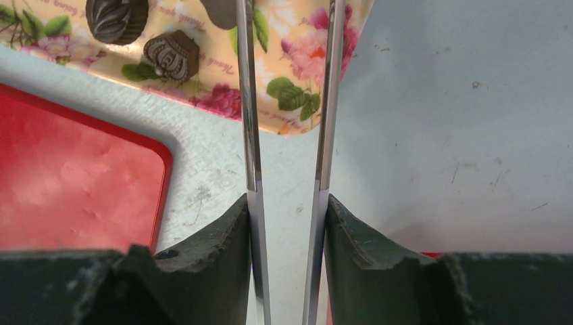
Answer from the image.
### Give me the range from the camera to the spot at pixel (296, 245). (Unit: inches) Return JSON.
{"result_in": 9}

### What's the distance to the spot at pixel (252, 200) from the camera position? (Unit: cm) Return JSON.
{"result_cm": 12}

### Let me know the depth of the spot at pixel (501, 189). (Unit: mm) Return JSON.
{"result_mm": 194}

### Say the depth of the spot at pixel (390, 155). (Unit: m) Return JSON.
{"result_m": 0.19}

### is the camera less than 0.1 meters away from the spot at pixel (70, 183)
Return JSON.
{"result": false}

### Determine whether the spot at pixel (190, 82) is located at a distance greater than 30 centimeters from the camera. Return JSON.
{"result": false}

